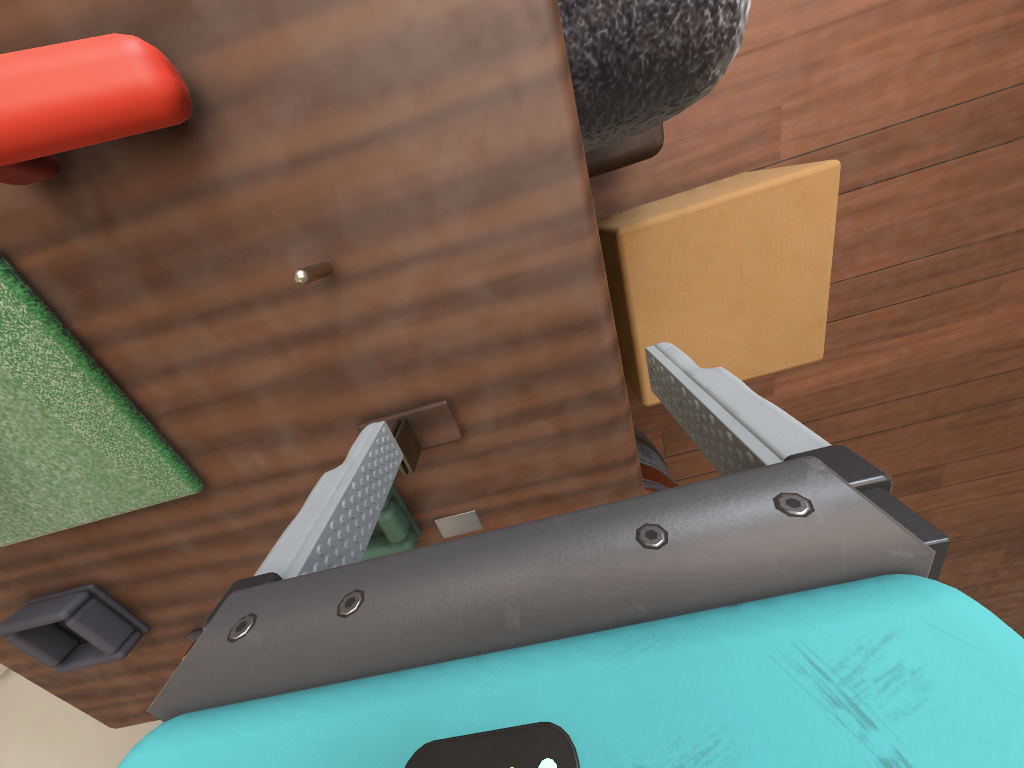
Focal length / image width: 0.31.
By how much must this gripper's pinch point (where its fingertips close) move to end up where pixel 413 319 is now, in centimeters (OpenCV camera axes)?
(-9.6, -7.0, 19.0)

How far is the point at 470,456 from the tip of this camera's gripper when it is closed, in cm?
27.8

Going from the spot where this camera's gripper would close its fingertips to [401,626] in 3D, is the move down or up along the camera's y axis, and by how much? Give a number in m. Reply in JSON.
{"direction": "down", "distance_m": 0.027}

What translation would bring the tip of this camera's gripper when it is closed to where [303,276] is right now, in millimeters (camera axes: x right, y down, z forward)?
(-159, -90, 119)

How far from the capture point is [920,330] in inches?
47.28

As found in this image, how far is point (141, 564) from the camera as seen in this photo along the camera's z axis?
47.7 centimetres

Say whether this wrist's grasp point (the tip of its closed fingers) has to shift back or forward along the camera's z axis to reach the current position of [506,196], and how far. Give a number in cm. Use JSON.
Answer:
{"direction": "forward", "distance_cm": 14.7}

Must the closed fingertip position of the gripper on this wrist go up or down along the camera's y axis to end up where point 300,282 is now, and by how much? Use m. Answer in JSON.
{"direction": "up", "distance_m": 0.086}

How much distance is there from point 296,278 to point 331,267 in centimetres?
4.7

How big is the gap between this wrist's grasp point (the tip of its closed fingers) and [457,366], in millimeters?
222

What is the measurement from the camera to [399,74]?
26.3 centimetres

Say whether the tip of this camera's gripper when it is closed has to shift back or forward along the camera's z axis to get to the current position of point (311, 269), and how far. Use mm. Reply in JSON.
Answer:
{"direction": "forward", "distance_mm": 129}

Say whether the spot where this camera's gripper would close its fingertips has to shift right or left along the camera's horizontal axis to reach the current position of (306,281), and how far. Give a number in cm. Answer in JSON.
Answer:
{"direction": "left", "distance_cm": 15.9}

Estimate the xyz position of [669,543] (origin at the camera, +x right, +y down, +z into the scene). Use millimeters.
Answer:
(23, 23, 53)

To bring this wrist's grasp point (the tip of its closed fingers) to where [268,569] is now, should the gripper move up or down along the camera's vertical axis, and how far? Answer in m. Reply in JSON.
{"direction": "down", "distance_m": 0.039}

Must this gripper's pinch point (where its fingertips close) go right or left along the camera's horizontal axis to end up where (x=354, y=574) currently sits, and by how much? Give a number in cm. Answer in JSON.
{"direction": "left", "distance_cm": 3.1}

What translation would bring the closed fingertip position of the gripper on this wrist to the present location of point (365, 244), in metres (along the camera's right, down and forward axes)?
(-0.129, -0.130, 0.160)

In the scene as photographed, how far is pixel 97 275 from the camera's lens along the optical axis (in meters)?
0.317
